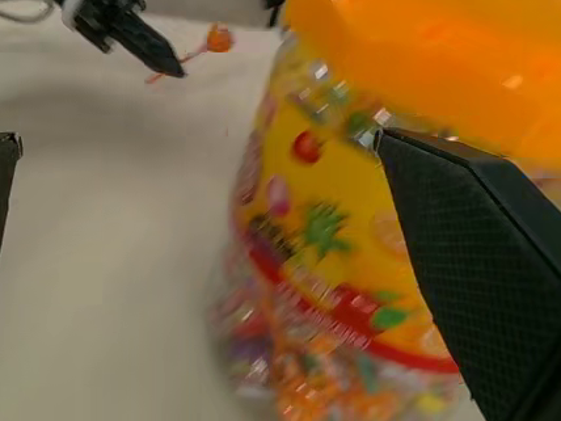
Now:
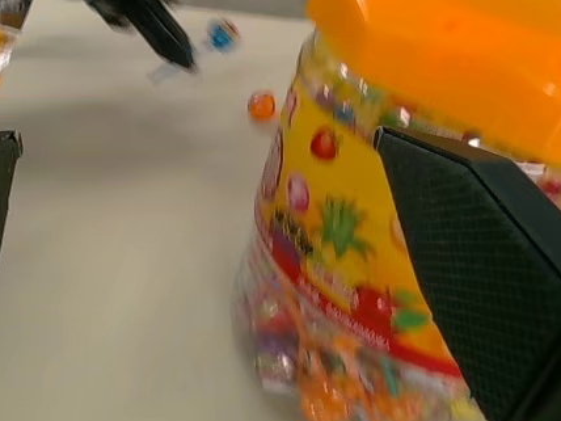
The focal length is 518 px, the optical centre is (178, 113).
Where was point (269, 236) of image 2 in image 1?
[246, 241]
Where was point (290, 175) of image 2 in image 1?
[270, 178]
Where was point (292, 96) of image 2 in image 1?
[270, 100]
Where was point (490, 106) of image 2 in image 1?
[471, 108]
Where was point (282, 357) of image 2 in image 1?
[259, 361]
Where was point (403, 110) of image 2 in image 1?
[386, 113]
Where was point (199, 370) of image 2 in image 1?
[175, 379]
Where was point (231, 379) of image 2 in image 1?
[207, 386]
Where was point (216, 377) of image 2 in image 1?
[193, 385]
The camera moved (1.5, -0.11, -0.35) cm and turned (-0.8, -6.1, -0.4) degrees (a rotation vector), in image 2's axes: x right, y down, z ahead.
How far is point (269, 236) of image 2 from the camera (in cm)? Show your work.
Same point in image 1: (246, 241)
Lens distortion: small
Corrected for the turn = (246, 241) rotated by (0.8, 6.1, 0.4) degrees = (302, 236)
Disparity in x = 302 − 269 = 33 px
Pixels from centre = 302 − 178 = 124 px
Depth = (focal length × move right − pixels from centre × move ahead) ÷ disparity = (518 × 1.5 − 124 × (-0.35)) ÷ 33 = (777 − (-43.4)) ÷ 33 = 820.4 ÷ 33 = 24.9 cm
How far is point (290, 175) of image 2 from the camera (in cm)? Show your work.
Same point in image 1: (270, 178)
Lens distortion: small
Corrected for the turn = (270, 178) rotated by (0.8, 6.1, 0.4) degrees = (328, 173)
Disparity in x = 328 − 290 = 38 px
Pixels from centre = 328 − 178 = 150 px
Depth = (focal length × move right − pixels from centre × move ahead) ÷ disparity = (518 × 1.5 − 150 × (-0.35)) ÷ 38 = (777 − (-52.5)) ÷ 38 = 829.5 ÷ 38 = 21.8 cm
